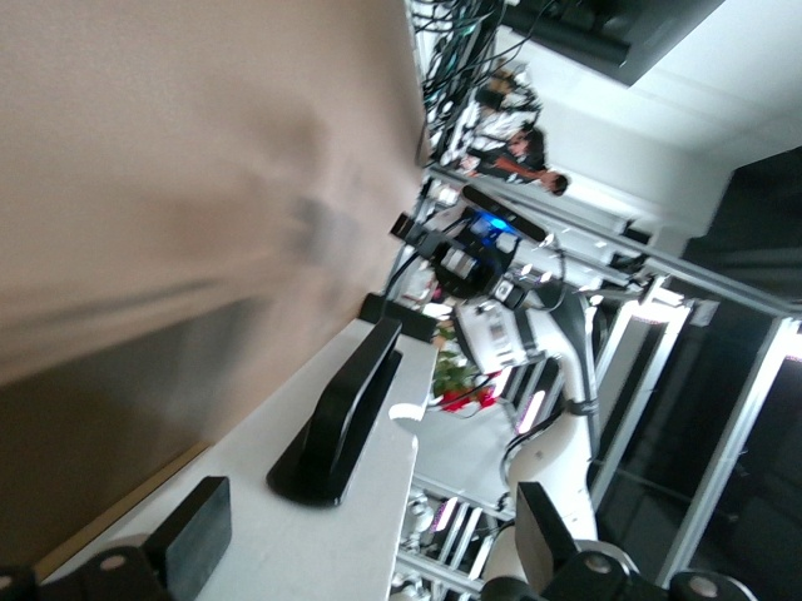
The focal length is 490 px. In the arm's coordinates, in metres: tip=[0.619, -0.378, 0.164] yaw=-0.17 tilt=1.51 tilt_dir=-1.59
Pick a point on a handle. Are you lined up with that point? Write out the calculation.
Handle: pixel (341, 411)
Where the gripper would land if lowered straight down: left of the image
Offset right in the image ≈ 0.012 m
Offset up in the image ≈ -0.043 m
Image right, in the arm's axes = (cos(yaw), sin(yaw)) = (cos(-0.17), sin(-0.17)) = (0.986, -0.169)
Image up, in the arm's axes = (-sin(yaw), cos(yaw)) = (0.169, 0.986)
Move = offset right · image right + offset up · image up = 0.012 · (0.986, -0.169) + (-0.043) · (0.169, 0.986) = (0.005, -0.044) m
Target = tip + move = (0.619, -0.378) + (0.005, -0.044) = (0.624, -0.422) m
Length of the move = √(0.005² + (-0.044)²) = 0.044 m
Lined up (within 0.02 m)? 0.044 ≥ 0.02, so no
